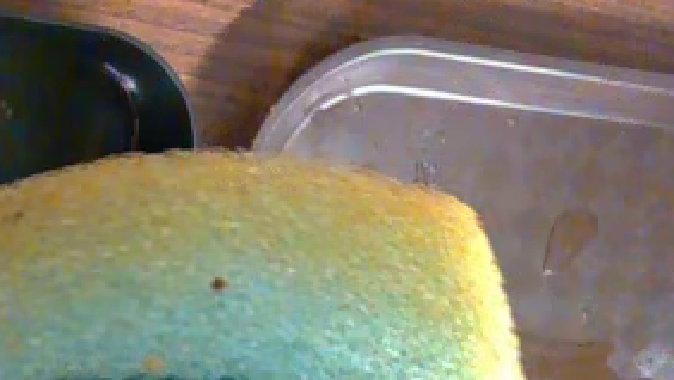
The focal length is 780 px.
The actual distance between point (x=414, y=10) and the sponge at pixel (x=194, y=340) is close to 19.3 centimeters.
Judging by eye, the sponge at pixel (x=194, y=340) is 6.0 centimeters from the camera.
Between point (x=44, y=319) and point (x=364, y=132), the nearer to the camera turns out to be point (x=44, y=319).
Checking point (x=292, y=8) against point (x=622, y=350), the one with less depth is point (x=292, y=8).
Point (x=414, y=10) lies at roughly 23.9 centimeters from the camera.
As the crow flies, point (x=292, y=8) to point (x=429, y=51) is 4.3 centimeters.
From point (x=44, y=319) to point (x=429, y=87) it is 19.5 centimeters.
